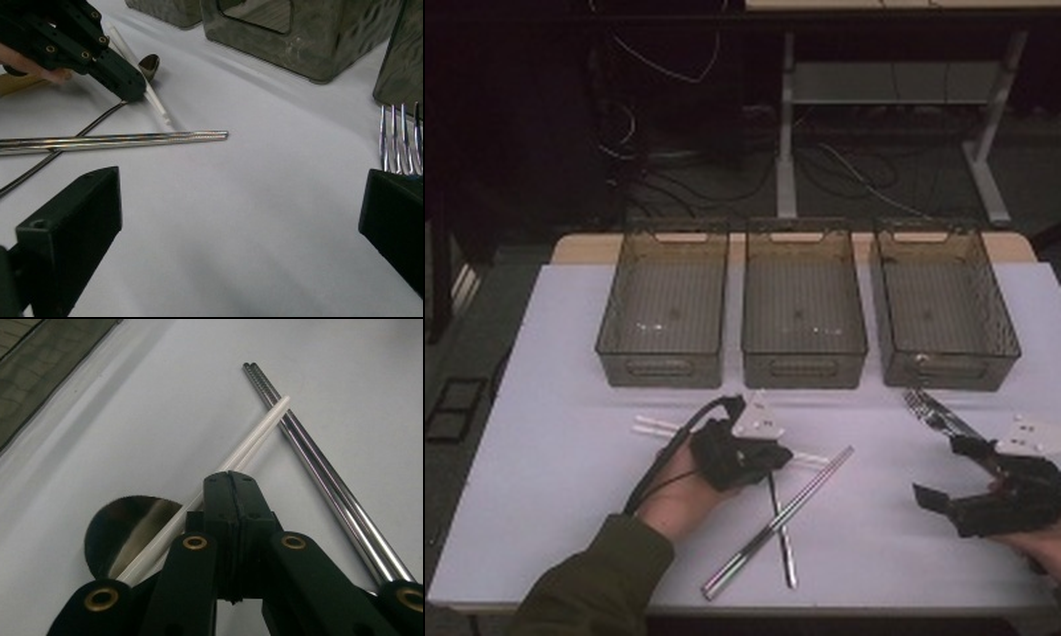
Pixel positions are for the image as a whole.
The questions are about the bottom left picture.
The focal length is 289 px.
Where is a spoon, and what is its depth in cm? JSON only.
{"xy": [124, 522], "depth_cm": 9.7}
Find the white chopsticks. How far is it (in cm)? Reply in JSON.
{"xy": [251, 437], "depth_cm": 13.5}
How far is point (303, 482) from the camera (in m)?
0.12
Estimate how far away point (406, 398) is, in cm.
14.2
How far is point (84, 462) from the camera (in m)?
0.13
